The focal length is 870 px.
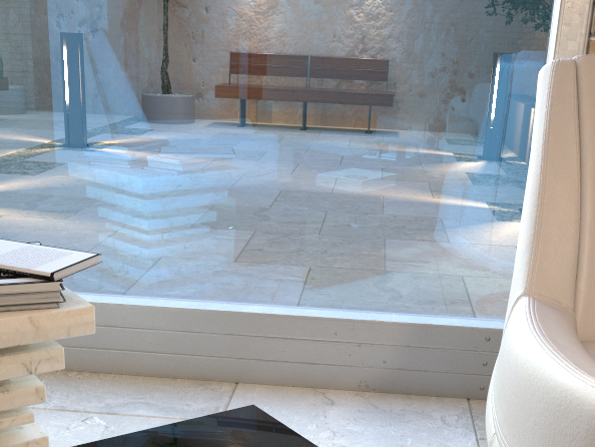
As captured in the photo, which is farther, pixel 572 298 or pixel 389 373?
pixel 389 373

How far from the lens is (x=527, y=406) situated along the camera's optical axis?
4.68 feet

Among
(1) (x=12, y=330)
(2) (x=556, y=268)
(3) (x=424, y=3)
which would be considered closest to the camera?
(1) (x=12, y=330)

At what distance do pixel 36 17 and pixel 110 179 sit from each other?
476 mm

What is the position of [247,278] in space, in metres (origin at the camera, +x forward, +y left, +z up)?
(2.62, 0.15, -0.16)

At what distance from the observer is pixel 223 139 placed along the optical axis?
2.54 m

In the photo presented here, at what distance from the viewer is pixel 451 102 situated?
2.46 m

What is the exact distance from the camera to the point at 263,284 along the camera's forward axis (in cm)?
262

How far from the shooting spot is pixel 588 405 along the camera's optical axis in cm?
124

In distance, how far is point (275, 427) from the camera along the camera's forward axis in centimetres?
152

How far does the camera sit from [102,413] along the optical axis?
2.37 metres

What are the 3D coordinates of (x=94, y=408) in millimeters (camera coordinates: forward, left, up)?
(2395, 565, -513)

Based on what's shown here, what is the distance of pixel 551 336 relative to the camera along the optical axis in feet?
5.10

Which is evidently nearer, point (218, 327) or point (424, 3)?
point (424, 3)

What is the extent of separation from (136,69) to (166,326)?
735 millimetres

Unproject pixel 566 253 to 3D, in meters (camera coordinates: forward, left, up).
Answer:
(1.87, -0.58, -0.06)

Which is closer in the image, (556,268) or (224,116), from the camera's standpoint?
(556,268)

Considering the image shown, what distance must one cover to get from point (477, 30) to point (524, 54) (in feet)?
0.47

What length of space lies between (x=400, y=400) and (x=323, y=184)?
668mm

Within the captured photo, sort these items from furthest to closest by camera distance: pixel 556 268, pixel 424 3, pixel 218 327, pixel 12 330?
pixel 218 327
pixel 424 3
pixel 556 268
pixel 12 330

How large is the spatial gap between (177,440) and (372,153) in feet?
4.17

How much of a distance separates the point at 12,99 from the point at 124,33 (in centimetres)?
38

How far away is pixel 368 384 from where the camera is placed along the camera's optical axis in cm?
258
